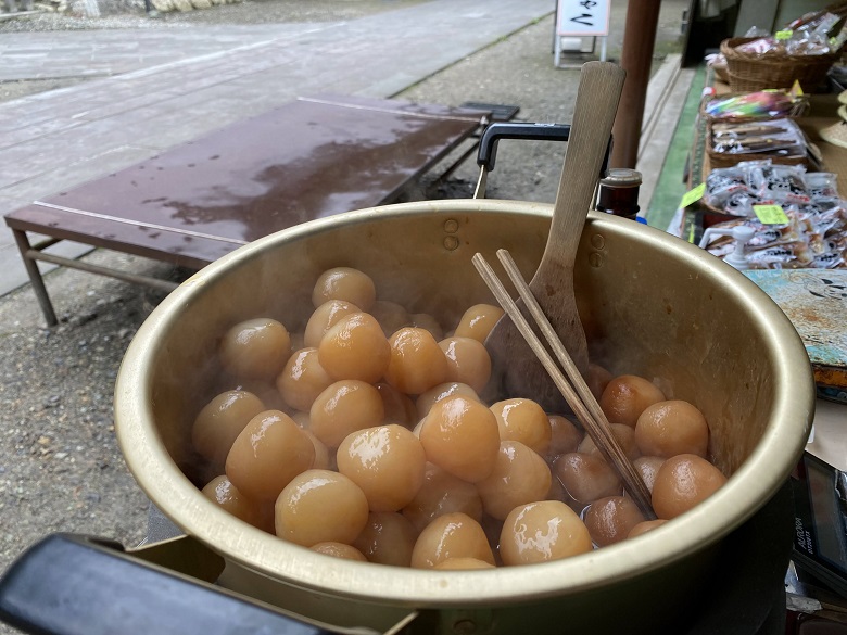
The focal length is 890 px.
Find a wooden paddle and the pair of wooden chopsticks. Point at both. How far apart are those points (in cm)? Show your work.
Wooden paddle: pixel (564, 244), depth ≈ 73.1 cm
Pair of wooden chopsticks: pixel (566, 386), depth ≈ 68.5 cm
Gap across the image ≈ 11.3 cm
Depth gap = 73.1 − 68.5 = 4.6 cm
Distance = √(gap across the image² + depth gap²) = √(11.3² + 4.6²) = 12.2 cm
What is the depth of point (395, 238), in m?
0.78
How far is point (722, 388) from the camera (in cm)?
67.4
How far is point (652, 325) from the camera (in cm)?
73.9
